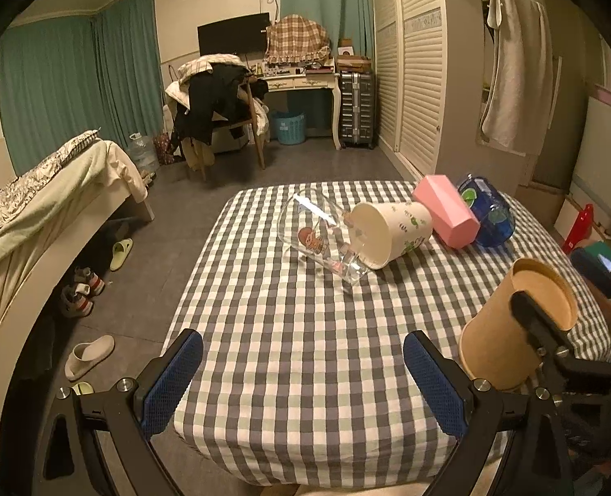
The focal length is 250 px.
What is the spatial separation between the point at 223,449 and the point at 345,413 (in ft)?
0.327

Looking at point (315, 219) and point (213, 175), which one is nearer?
point (315, 219)

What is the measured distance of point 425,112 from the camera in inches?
46.40

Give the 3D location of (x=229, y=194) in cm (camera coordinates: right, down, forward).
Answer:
(-48.9, -35.1, 156.9)

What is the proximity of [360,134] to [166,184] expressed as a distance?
68.52 inches

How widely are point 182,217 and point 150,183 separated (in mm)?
913

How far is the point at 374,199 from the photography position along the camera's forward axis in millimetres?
387

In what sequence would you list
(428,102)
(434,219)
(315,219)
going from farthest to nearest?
(428,102) > (434,219) > (315,219)

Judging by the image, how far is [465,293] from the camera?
9.08 inches

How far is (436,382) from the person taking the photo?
0.074 meters

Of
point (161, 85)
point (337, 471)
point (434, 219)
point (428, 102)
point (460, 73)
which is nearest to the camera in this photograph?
point (337, 471)

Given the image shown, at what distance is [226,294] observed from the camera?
25.3 cm

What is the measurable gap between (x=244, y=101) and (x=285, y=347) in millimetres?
1715

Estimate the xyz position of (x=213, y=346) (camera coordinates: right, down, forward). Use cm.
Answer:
(-8.3, 8.8, 20.5)

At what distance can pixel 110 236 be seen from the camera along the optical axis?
47.95 inches

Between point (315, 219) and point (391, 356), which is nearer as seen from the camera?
point (391, 356)

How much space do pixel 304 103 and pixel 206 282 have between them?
2431 millimetres

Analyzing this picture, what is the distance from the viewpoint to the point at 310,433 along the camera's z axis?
145mm

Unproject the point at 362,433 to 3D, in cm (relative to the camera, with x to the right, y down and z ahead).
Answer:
(4.2, 13.2, 14.1)

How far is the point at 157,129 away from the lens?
246.9 cm

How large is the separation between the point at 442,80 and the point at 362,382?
4.027ft

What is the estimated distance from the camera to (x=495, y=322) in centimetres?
14.1

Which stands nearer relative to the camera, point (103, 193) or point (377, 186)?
point (377, 186)
